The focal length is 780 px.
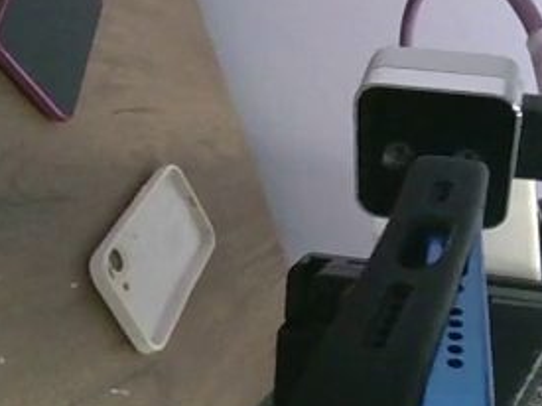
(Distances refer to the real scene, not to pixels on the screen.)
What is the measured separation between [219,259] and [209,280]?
0.036 meters

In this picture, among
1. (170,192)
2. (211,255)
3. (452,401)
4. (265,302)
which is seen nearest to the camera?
(452,401)

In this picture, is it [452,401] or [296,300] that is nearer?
[452,401]

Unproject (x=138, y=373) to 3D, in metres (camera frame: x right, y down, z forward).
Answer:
(-0.081, 0.107, 0.497)

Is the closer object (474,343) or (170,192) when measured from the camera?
(474,343)

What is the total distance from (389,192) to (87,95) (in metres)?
0.378

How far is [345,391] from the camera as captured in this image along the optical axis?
0.085 m

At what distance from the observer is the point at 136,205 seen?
21.53 inches

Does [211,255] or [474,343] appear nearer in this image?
[474,343]

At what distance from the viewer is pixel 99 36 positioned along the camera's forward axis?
1.938 ft

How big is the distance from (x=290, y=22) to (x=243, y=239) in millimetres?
254

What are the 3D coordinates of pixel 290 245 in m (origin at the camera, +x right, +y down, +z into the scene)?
(0.023, 0.046, 0.845)

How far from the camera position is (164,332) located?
52.6 cm

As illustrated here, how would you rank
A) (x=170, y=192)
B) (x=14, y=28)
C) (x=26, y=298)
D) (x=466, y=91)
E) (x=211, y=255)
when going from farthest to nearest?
(x=211, y=255)
(x=170, y=192)
(x=14, y=28)
(x=26, y=298)
(x=466, y=91)

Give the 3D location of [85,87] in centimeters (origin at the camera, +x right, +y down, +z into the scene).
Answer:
(-12.4, -7.8, 55.0)

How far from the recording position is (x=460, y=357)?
9.3 cm

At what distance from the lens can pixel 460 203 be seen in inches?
4.74

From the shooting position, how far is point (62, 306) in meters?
0.453

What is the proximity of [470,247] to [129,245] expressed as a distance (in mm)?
430

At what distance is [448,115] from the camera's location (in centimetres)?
19.5

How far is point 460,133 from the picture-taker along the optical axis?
19.7 centimetres

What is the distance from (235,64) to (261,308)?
28.4 centimetres
